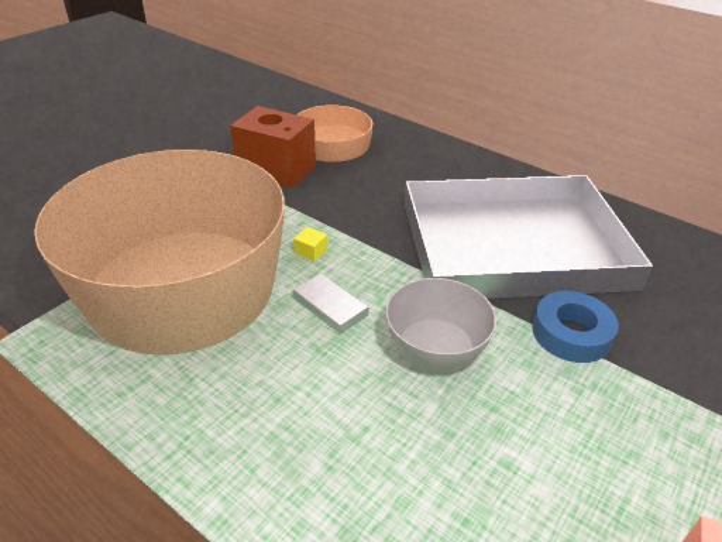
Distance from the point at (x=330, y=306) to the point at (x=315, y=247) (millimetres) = 74
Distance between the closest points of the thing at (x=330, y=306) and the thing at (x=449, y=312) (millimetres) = 27
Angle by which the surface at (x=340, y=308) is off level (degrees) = 0
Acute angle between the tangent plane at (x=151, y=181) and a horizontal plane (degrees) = 81
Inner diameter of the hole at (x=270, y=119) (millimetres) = 27
